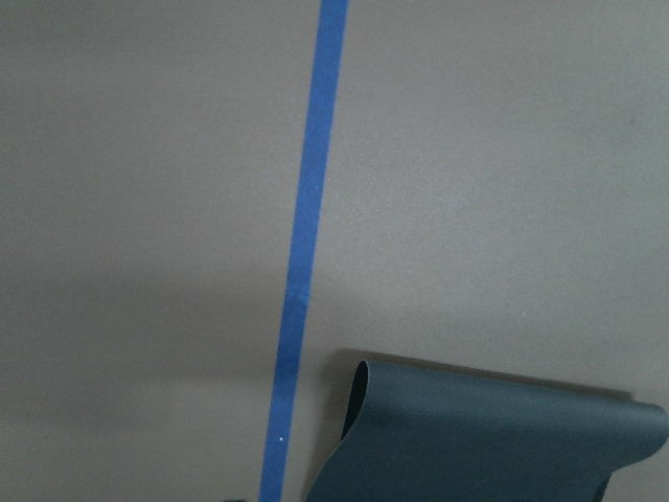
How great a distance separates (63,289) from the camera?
0.177 m

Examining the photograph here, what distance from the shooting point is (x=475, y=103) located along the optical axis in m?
0.203

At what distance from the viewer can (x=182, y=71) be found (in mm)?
171

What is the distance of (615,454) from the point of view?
0.247 metres

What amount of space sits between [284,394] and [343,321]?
0.135ft

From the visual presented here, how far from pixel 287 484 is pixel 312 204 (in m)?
0.130

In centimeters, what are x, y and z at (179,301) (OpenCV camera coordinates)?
(-6.1, 2.1, 19.0)

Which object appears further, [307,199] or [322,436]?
[322,436]

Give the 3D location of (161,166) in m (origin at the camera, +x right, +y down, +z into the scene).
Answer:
(-0.063, -0.030, 0.177)

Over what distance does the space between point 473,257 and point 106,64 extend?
0.544 feet

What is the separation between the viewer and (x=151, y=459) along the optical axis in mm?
202

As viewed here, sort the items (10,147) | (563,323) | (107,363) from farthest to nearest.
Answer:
(563,323)
(107,363)
(10,147)

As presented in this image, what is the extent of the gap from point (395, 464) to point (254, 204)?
0.134 metres

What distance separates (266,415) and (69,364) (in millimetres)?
81

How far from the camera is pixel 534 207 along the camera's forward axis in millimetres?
222

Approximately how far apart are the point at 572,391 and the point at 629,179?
113mm

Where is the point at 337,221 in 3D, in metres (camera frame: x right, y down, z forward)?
(0.001, -0.012, 0.199)

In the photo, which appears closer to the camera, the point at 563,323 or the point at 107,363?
the point at 107,363

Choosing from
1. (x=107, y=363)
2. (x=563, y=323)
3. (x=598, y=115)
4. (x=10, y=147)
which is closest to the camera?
(x=10, y=147)

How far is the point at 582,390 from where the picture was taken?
0.842ft

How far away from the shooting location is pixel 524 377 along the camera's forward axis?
24.4 cm

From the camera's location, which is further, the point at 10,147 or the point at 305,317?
the point at 305,317

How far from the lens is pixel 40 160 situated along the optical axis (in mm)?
166
